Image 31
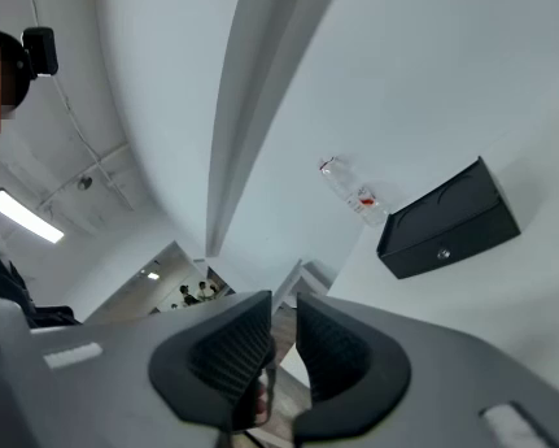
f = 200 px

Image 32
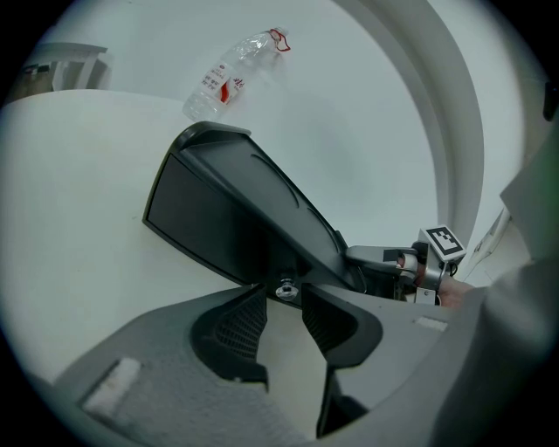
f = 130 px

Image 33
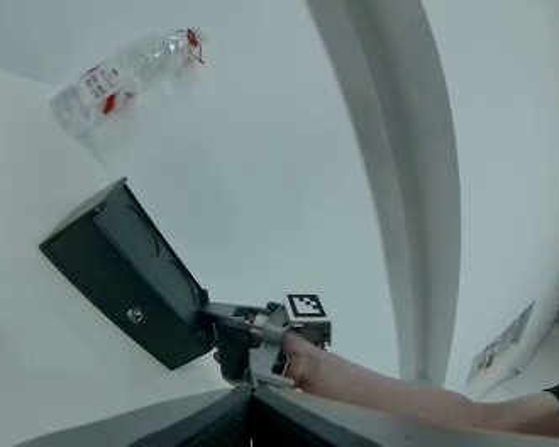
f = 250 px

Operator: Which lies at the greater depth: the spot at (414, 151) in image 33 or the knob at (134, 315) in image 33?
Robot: The spot at (414, 151) in image 33.
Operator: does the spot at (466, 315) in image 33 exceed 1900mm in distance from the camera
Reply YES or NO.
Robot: NO.
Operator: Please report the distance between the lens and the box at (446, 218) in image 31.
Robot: About 263mm.
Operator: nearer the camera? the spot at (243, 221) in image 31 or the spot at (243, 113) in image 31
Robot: The spot at (243, 113) in image 31.
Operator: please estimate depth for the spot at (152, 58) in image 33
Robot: About 384mm.
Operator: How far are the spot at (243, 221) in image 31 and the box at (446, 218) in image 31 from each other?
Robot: About 1403mm.
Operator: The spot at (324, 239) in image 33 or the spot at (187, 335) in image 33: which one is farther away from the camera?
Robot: The spot at (324, 239) in image 33.
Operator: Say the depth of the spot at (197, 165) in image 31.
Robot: About 1038mm.
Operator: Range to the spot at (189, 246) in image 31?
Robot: About 3260mm.
